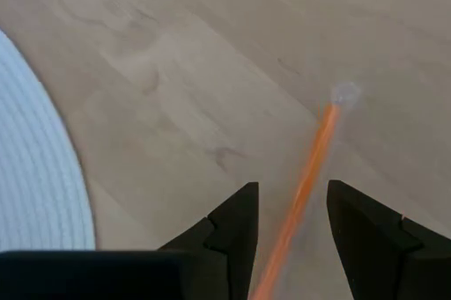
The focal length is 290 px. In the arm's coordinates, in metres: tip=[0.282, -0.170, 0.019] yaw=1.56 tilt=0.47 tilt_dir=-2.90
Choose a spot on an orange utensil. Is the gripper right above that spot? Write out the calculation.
Orange utensil: at (307, 173)
Spot straight below the gripper: (293, 188)
Gap right in the picture ≈ 0.006 m
Gap up in the picture ≈ 0.007 m
Picture right, in the arm's axes = (cos(yaw), sin(yaw)) = (cos(1.56), sin(1.56)) = (0.011, 1.000)
Picture up, in the arm's axes = (-sin(yaw), cos(yaw)) = (-1.000, 0.011)
Move = gap right * picture right + gap up * picture up = 0.006 * (0.011, 1.000) + 0.007 * (-1.000, 0.011) = (-0.007, 0.006) m
New position = tip + move = (0.282, -0.170) + (-0.007, 0.006) = (0.275, -0.164) m
Distance to move = sqrt((-0.007)^2 + 0.006^2) = 0.009 m
Lined up (within 0.02 m)? 0.009 < 0.02, so yes
